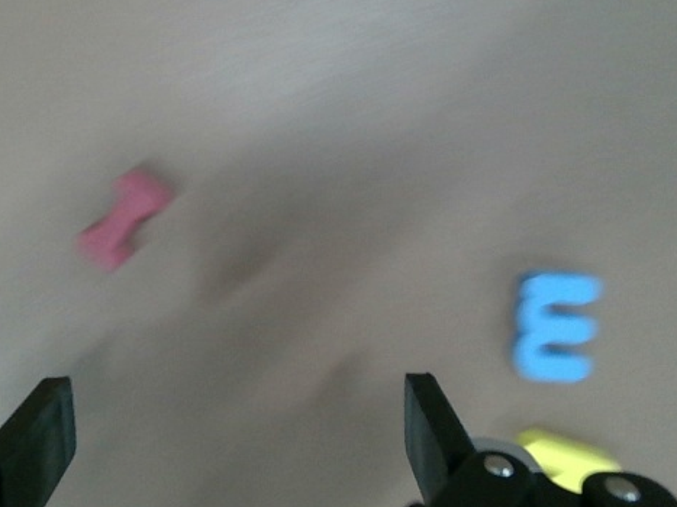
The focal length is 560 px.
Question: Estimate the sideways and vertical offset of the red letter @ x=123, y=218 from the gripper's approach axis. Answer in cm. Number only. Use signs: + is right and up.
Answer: (-4.2, 4.2)

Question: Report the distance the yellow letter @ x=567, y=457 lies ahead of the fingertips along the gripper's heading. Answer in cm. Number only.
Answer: 2.8

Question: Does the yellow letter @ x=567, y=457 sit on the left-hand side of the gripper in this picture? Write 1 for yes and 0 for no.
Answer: 0

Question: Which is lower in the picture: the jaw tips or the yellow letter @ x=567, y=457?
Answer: the yellow letter @ x=567, y=457

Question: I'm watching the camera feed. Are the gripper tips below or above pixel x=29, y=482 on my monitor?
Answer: above

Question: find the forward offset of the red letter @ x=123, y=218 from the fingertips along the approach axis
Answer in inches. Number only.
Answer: 1.4

